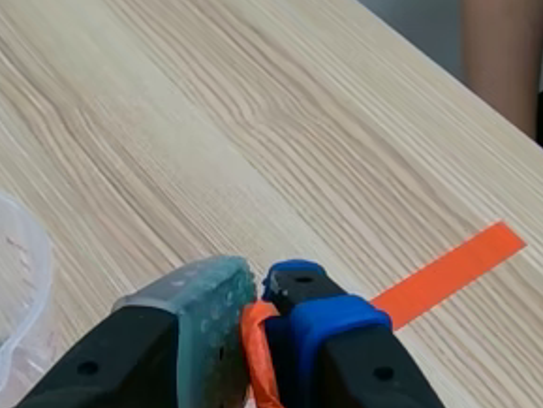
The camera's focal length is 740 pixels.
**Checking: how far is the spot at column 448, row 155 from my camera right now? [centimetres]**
41.9

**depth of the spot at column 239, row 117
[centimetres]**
43.0

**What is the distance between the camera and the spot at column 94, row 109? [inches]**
16.9

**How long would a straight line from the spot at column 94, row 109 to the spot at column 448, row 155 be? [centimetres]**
20.1

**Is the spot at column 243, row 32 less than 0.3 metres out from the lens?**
no

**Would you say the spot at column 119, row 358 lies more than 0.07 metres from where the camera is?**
yes

